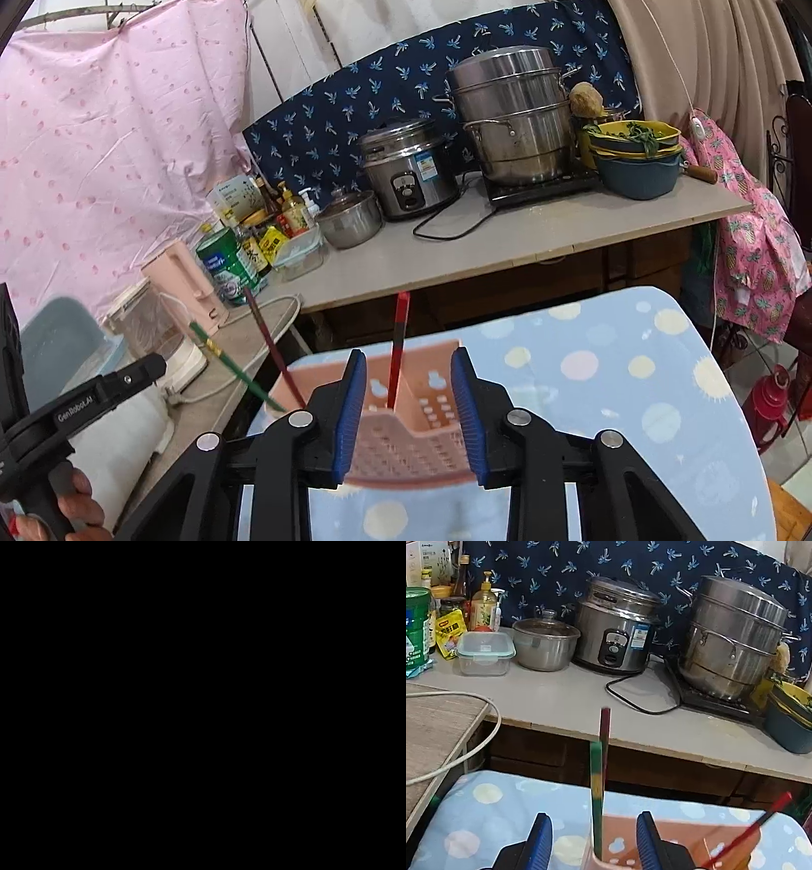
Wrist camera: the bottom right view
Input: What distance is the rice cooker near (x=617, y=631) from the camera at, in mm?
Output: Roughly 793 millimeters from the viewpoint.
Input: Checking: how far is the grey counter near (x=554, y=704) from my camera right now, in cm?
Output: The depth is 64.2 centimeters.
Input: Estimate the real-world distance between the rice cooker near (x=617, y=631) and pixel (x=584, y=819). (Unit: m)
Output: About 0.529 meters, straight-line.
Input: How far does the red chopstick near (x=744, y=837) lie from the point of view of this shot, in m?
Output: About 0.237 meters.
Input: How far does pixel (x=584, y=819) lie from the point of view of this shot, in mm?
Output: 421 millimeters or so.
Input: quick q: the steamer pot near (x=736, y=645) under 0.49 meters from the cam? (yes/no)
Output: No
